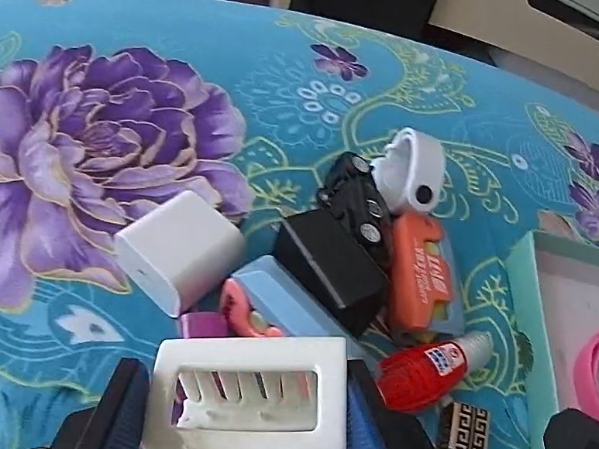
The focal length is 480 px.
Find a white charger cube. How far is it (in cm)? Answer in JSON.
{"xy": [177, 248], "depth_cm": 19.8}
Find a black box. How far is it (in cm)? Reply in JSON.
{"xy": [328, 272], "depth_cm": 18.7}
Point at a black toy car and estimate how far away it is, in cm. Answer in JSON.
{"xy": [356, 194], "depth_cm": 23.0}
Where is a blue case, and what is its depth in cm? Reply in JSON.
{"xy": [282, 303], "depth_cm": 17.6}
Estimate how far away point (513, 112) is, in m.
0.348
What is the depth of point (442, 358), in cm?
19.2
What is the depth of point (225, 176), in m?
0.259
